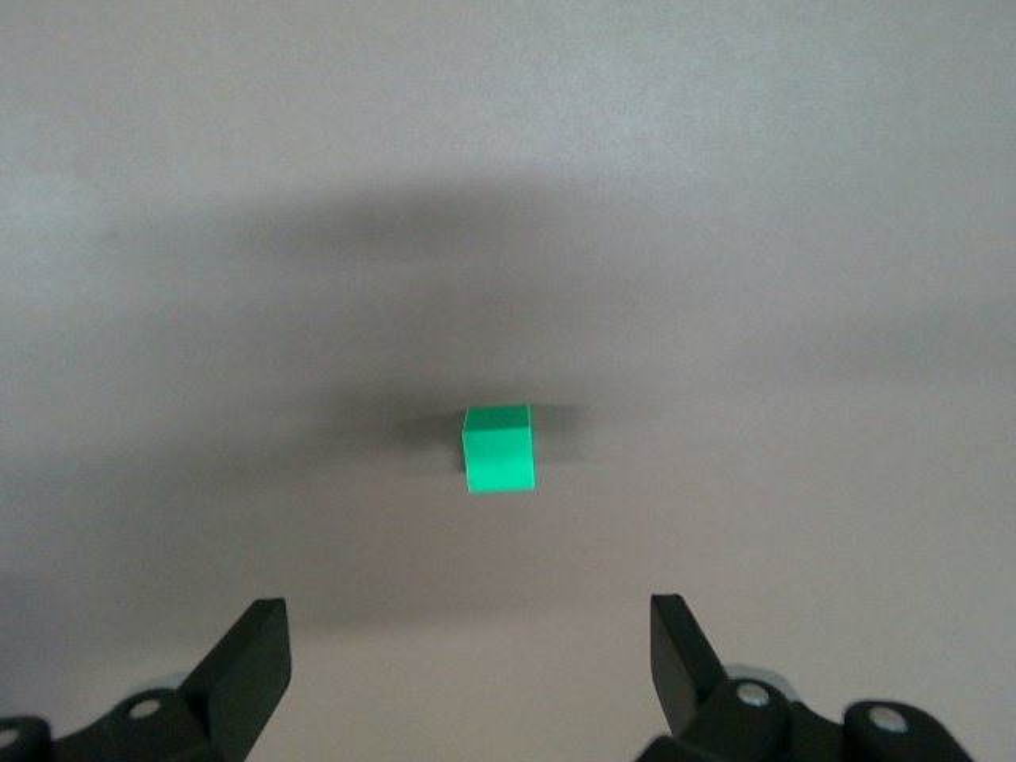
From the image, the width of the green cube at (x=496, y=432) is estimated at 36 mm.
